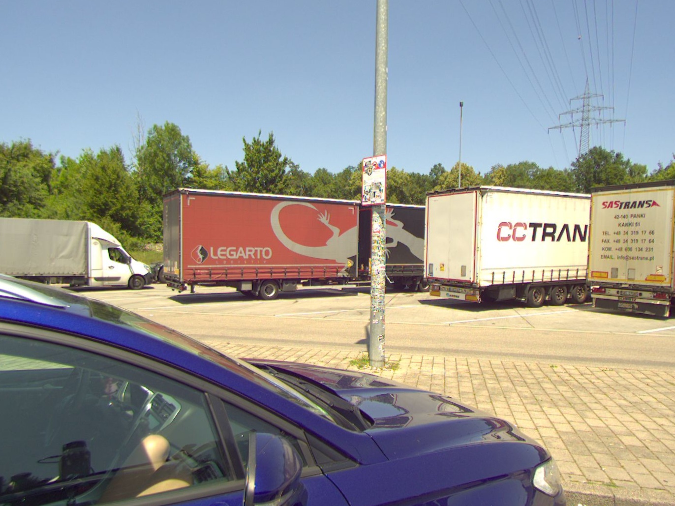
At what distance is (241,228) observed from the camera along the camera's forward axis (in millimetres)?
18337

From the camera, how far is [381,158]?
645cm

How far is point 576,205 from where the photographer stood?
19003mm

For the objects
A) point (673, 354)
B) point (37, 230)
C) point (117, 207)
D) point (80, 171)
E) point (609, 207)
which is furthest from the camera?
point (80, 171)

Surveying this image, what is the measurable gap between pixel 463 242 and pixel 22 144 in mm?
43281

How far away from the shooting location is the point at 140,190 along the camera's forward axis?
148 feet

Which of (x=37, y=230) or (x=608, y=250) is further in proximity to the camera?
(x=37, y=230)

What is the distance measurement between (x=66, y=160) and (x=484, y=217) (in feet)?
135

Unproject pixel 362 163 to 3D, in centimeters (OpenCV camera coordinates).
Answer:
(33, -118, 671)

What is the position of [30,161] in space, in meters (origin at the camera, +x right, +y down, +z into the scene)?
(-27.49, -7.91, 42.41)

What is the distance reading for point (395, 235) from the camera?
885 inches

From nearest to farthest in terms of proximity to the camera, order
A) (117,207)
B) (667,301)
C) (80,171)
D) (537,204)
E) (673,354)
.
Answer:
(673,354)
(537,204)
(667,301)
(117,207)
(80,171)

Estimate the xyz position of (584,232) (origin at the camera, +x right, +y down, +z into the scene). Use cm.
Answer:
(814, -64, 1646)

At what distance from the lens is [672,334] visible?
1171 cm

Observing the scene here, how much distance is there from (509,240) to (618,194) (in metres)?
3.49

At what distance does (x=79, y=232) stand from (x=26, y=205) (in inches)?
752

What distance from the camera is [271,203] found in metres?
19.0

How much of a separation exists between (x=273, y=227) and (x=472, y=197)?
7608mm

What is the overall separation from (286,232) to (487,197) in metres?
7.69

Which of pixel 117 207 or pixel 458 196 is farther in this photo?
pixel 117 207

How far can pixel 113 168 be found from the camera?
3675 cm

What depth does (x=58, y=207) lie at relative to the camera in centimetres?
3616

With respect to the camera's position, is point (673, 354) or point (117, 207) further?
point (117, 207)
